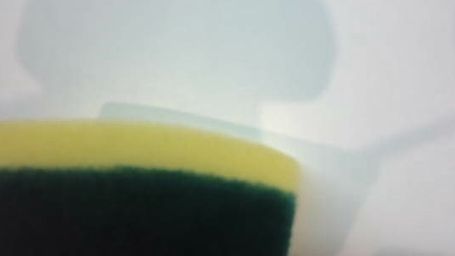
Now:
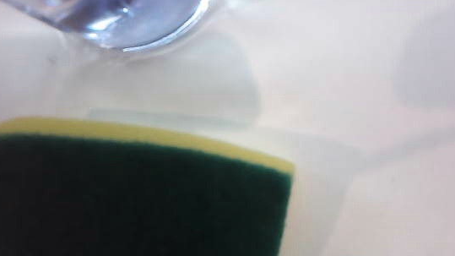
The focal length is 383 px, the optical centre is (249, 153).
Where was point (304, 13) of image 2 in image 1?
out of view
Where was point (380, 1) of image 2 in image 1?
out of view
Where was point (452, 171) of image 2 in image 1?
out of view
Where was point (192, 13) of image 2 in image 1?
out of view
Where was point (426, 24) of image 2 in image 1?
out of view
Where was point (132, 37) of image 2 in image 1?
out of view
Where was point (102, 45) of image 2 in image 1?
out of view
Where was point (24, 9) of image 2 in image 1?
out of view
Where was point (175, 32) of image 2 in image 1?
out of view
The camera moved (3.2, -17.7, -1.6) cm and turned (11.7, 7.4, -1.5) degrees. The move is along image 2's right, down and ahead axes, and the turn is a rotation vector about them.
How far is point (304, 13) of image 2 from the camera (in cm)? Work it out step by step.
Match in image 1: out of view, so can't triangulate
Depth ≈ 10.4 cm
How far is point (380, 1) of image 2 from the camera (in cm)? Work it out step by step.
Match in image 1: out of view, so can't triangulate
Depth ≈ 10.2 cm
